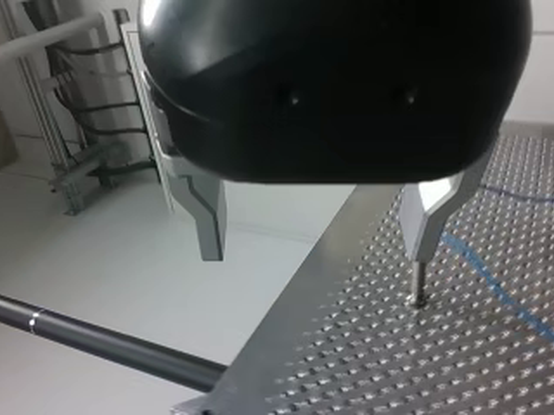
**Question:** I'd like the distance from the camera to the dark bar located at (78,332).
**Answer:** Approximately 56.0 cm.

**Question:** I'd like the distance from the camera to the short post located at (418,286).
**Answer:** Approximately 49.9 cm.

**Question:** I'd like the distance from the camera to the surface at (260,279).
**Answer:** Approximately 165.0 cm.

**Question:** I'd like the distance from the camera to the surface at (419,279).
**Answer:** Approximately 49.5 cm.

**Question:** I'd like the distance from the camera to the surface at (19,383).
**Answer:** Approximately 143.8 cm.

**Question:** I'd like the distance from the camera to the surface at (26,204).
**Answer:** Approximately 224.7 cm.

